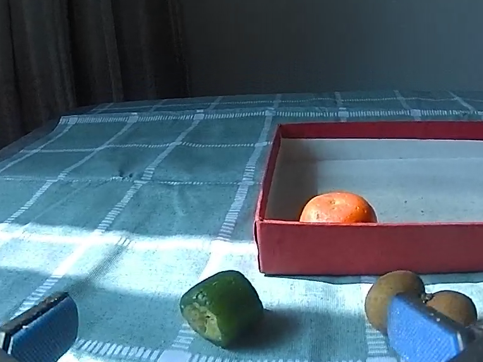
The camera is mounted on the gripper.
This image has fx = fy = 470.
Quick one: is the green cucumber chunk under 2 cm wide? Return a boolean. false
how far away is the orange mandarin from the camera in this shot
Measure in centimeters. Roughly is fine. 26 cm
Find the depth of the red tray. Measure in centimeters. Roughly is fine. 23 cm
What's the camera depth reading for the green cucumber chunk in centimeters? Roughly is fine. 20 cm
